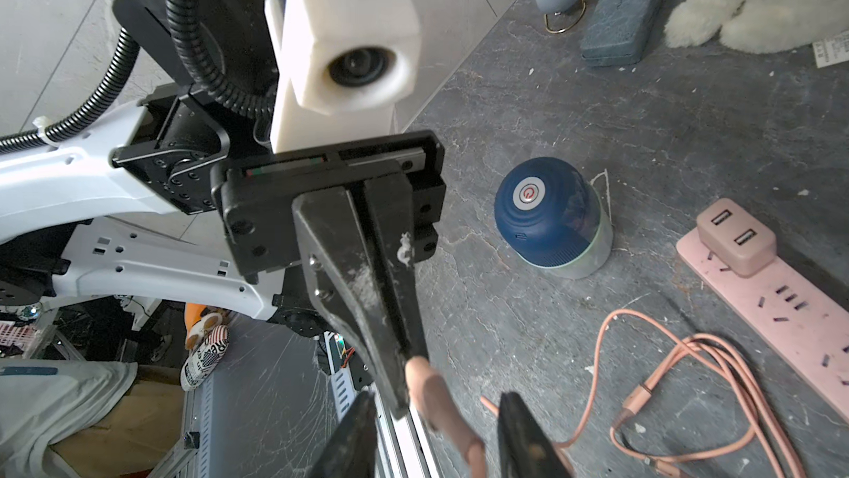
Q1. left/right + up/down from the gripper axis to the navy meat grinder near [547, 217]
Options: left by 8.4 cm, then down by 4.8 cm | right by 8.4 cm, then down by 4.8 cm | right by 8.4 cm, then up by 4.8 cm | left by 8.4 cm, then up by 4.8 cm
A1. right by 8.4 cm, then down by 4.8 cm

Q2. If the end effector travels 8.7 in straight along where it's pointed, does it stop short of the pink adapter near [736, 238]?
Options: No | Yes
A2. No

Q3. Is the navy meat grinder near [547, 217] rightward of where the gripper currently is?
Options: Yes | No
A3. Yes

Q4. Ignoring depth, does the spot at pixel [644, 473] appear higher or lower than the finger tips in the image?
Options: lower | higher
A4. lower

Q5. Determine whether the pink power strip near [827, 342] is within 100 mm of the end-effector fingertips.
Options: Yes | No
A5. No

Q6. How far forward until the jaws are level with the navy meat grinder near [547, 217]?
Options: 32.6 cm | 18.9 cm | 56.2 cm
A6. 18.9 cm

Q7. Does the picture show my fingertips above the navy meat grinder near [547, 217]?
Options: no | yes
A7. no

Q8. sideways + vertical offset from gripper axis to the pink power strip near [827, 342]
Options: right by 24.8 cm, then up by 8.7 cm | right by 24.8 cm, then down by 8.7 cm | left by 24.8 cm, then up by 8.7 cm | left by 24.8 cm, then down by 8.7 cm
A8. right by 24.8 cm, then down by 8.7 cm

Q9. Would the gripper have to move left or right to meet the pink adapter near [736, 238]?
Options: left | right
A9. right

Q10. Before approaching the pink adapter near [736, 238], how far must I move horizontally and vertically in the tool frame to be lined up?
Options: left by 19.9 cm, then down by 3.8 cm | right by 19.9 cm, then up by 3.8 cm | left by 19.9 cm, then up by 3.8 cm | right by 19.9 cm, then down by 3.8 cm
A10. right by 19.9 cm, then down by 3.8 cm

